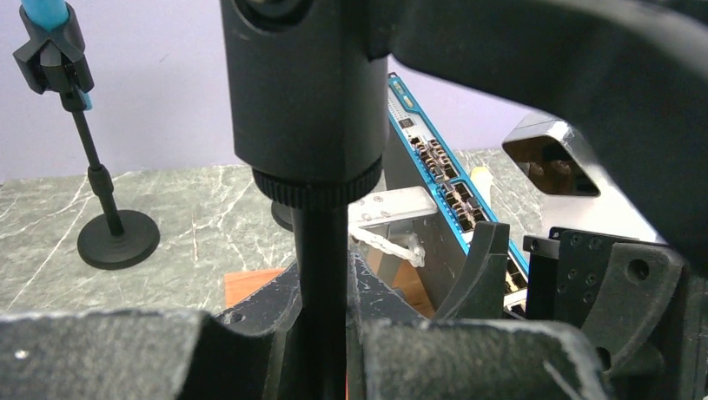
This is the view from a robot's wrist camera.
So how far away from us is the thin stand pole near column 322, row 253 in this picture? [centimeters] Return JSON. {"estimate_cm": 7.9}
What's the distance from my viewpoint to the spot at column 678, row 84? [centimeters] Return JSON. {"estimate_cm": 4.1}
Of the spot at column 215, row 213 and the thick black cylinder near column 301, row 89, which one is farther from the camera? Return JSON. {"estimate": "spot at column 215, row 213"}
